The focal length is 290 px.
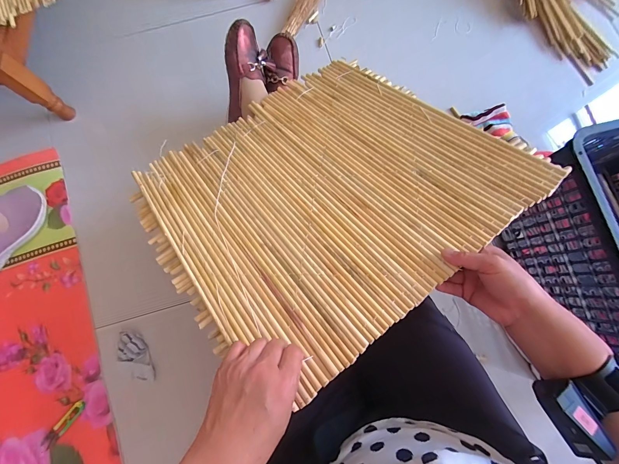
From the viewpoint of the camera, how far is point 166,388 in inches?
26.53

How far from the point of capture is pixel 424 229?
389mm

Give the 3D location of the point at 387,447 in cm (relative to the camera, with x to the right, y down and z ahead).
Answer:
(8.9, 24.4, 33.1)

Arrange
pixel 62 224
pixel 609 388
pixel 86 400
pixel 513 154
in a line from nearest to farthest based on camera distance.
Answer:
pixel 609 388 → pixel 513 154 → pixel 86 400 → pixel 62 224

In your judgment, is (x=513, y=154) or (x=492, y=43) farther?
(x=492, y=43)

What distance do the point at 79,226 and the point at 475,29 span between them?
1199 mm

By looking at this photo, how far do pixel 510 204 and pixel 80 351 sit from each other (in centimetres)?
90.6

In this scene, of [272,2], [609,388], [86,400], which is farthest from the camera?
[272,2]

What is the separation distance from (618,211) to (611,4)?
55.5 cm

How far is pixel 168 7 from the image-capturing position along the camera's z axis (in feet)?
2.799

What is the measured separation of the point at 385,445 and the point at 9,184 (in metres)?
1.062

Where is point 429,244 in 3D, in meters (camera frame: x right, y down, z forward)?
(0.156, 0.016, 0.378)

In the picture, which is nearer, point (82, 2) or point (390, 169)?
point (390, 169)

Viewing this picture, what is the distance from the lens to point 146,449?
0.638m

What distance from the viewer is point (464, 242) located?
0.368 metres

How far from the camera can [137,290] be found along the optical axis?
81.2cm

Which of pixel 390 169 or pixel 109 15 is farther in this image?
pixel 109 15

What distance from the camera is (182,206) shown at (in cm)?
49.6

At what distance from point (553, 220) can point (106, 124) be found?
3.694 ft

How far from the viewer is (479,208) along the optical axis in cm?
38.6

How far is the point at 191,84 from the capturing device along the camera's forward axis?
920mm

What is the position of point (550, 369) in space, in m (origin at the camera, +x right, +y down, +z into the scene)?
(0.252, 0.144, 0.305)

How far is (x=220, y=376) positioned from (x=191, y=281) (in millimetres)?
187
